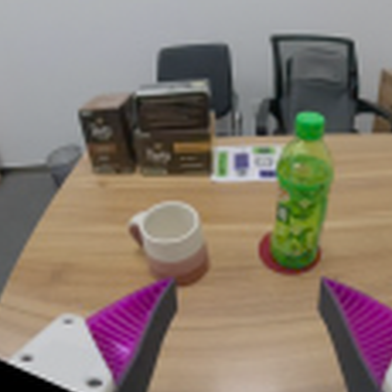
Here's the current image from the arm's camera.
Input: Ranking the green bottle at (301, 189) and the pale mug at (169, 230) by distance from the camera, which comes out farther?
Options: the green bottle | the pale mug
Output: the pale mug
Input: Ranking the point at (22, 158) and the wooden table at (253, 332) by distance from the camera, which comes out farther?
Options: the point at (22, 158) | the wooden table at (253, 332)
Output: the point at (22, 158)
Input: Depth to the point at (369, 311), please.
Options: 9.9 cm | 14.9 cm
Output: 9.9 cm
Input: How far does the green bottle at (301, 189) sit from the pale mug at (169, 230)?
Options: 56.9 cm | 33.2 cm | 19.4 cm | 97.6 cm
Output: 19.4 cm
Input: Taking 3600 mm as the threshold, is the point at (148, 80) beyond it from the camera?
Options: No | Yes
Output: No
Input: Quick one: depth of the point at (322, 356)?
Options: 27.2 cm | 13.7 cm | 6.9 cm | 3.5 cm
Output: 27.2 cm
